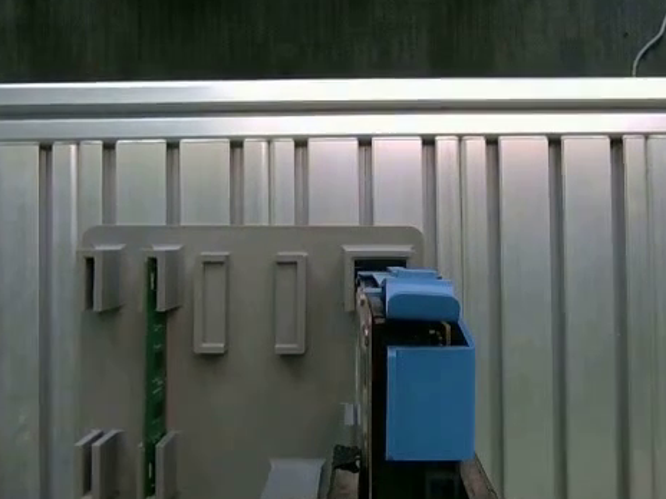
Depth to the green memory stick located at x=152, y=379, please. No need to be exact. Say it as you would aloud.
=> Thirty-three centimetres
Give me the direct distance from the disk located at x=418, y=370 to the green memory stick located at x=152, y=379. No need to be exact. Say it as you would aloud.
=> Twenty-five centimetres
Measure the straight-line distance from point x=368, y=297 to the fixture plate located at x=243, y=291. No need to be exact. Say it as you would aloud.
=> Twenty-one centimetres
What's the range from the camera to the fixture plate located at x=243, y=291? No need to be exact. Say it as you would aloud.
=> Thirty-five centimetres
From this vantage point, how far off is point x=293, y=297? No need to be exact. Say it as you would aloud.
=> Thirty-four centimetres
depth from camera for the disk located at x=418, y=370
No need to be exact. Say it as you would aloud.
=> Twelve centimetres
